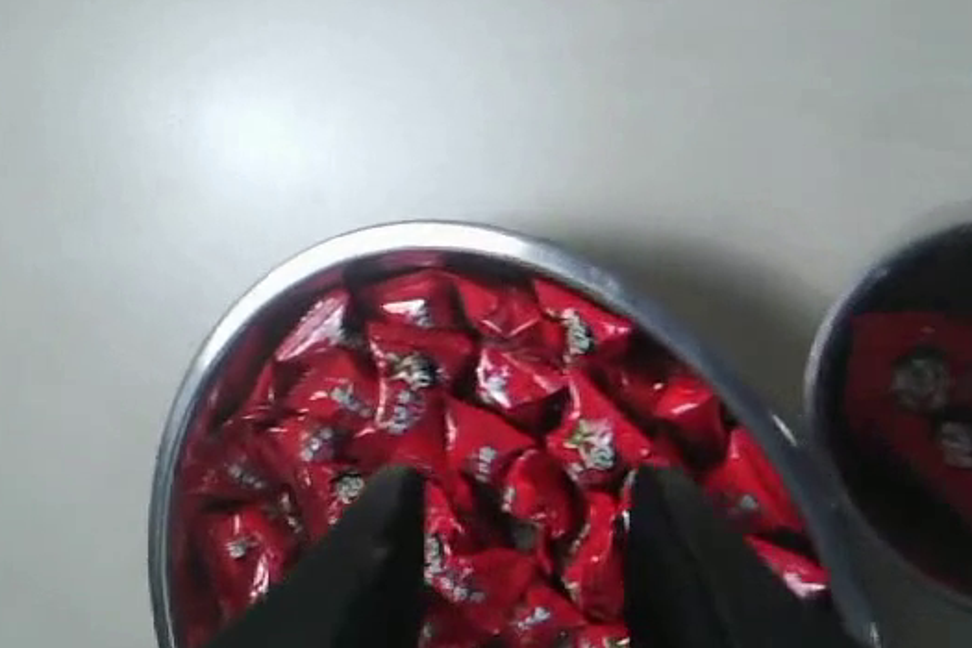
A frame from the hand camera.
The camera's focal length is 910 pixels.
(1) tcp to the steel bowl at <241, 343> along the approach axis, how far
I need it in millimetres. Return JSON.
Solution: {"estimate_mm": 162}
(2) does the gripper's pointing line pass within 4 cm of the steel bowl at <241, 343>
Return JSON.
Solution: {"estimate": false}
